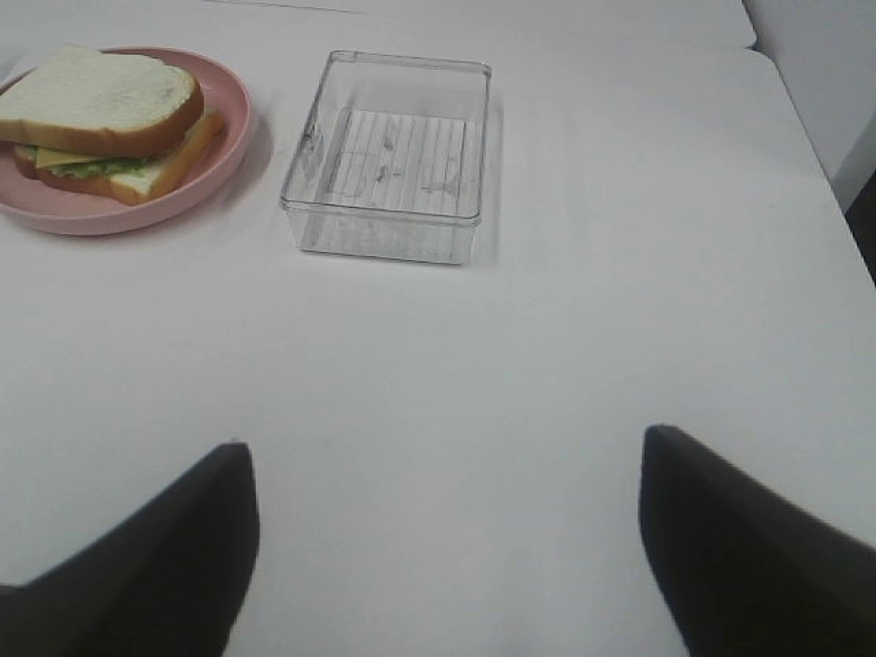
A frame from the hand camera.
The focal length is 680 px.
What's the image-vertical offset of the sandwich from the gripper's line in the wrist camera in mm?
up 20 millimetres
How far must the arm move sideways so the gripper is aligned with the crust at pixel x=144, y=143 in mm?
left 193 millimetres
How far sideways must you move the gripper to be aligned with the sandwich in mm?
left 215 millimetres
